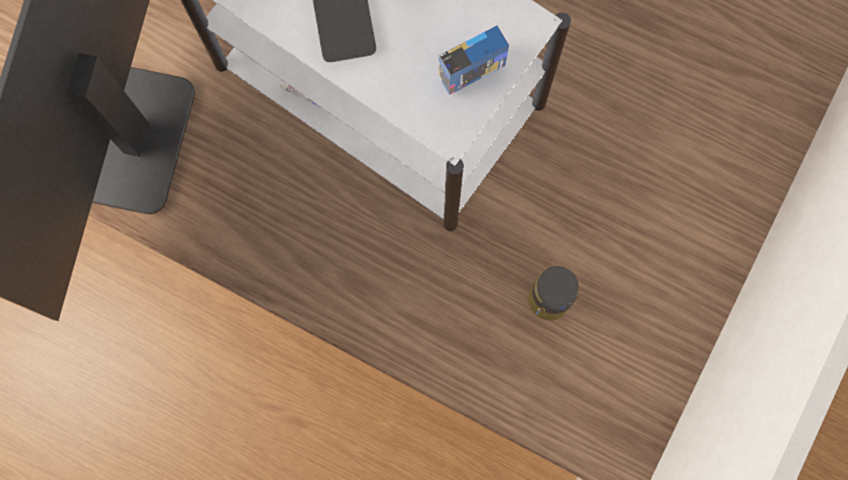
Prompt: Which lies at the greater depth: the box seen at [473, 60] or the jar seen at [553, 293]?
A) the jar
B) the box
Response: A

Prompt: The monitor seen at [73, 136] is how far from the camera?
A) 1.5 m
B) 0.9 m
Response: A

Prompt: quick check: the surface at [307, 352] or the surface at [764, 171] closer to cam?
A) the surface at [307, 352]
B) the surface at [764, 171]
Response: B

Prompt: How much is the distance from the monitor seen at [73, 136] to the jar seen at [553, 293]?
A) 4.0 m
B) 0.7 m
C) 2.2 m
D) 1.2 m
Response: B

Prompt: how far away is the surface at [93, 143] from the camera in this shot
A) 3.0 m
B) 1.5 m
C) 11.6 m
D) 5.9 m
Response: B

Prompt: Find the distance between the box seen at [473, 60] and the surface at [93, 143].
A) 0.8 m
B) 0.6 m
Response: B

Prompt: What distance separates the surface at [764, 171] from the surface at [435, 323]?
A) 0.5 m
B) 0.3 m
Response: A

